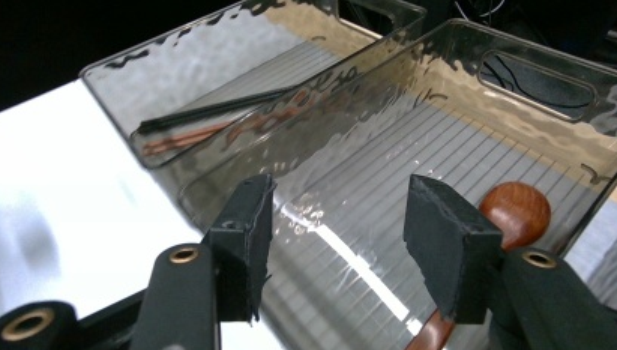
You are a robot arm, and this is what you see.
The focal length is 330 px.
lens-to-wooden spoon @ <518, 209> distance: 216 mm.
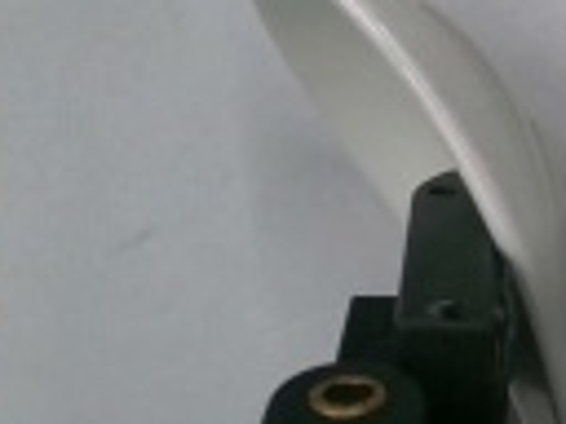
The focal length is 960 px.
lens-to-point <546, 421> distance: 83 mm.
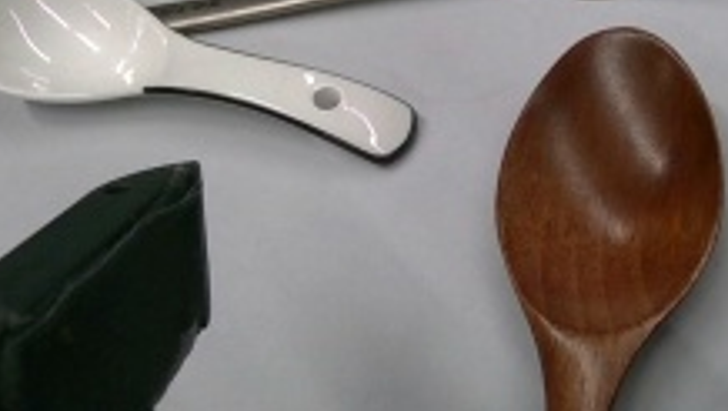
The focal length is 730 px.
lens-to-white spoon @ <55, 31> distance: 204 mm.
